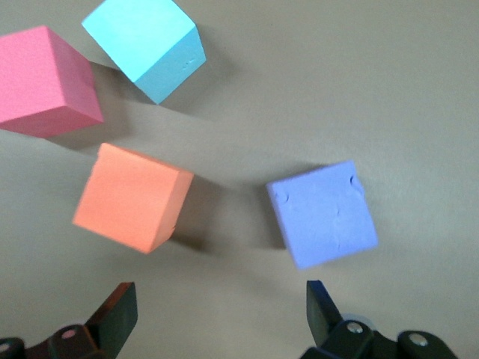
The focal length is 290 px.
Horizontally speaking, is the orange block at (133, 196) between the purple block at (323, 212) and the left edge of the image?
yes
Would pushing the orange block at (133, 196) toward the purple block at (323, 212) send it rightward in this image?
yes
